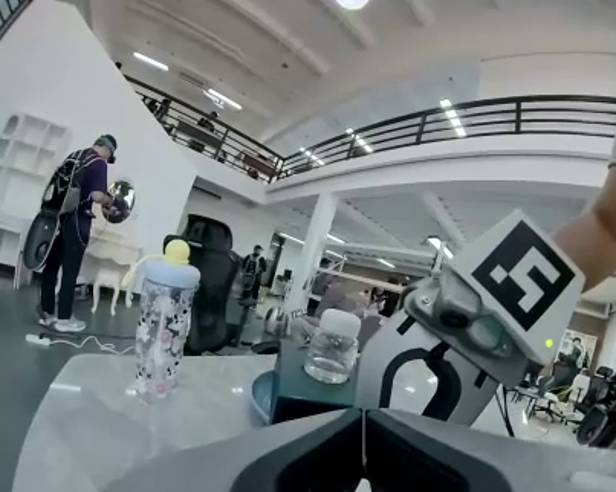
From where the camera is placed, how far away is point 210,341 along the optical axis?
139.4 cm

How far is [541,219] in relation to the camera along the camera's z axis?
7.548 feet

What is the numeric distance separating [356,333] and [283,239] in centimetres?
690.1

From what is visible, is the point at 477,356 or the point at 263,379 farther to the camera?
the point at 263,379

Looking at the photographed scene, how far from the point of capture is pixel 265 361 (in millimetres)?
577

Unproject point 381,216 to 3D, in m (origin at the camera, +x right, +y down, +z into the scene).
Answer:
(1.517, -0.667, 4.764)

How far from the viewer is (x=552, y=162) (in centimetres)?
137.6

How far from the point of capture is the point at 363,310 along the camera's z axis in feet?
6.915

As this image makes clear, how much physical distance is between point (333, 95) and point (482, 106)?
3749mm

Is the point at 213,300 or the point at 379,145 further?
the point at 379,145

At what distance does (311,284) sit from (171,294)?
11.045 ft

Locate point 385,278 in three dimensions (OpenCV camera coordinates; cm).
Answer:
(220.8, 90.1, 628.2)

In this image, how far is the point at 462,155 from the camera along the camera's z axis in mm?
2124

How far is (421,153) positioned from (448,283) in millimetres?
2945

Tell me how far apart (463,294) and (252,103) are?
8842mm

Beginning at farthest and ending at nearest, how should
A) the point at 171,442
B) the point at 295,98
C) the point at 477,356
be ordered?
the point at 295,98 → the point at 171,442 → the point at 477,356

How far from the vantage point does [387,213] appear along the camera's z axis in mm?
4524

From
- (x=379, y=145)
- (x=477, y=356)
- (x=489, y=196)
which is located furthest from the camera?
(x=379, y=145)

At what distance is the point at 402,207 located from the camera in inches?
158.88

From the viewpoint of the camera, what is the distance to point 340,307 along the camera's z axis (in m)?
2.098

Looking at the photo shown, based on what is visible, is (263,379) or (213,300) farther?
(213,300)

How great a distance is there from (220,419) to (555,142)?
2.891 meters

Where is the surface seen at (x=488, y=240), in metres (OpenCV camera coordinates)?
(0.109, -0.008, 0.116)
